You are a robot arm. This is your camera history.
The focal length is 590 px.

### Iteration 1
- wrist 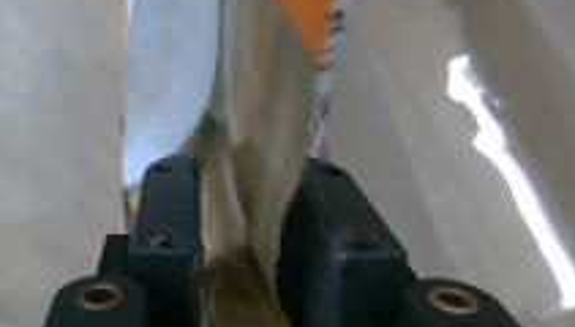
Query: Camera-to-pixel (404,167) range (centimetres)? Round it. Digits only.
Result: 18
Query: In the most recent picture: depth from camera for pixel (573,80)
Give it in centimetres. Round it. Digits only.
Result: 19

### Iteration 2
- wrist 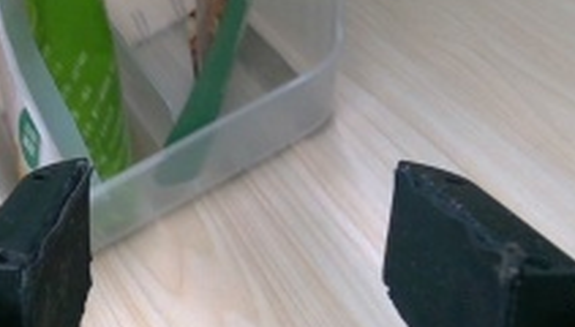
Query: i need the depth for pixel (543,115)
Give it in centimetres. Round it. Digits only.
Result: 29
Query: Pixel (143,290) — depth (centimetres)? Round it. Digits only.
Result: 26
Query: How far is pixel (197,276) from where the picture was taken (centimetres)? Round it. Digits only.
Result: 26
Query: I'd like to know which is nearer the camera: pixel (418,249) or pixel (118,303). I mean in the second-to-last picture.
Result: pixel (118,303)
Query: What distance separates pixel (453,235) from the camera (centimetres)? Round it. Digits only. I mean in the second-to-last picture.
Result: 17
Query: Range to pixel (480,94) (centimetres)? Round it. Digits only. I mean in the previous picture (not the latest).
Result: 19
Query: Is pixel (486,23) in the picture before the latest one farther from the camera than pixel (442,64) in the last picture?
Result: no
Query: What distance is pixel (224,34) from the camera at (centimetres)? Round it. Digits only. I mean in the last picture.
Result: 21
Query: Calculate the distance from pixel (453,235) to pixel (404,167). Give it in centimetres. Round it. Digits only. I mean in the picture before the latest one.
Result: 2
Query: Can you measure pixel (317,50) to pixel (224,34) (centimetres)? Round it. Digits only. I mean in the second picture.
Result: 9
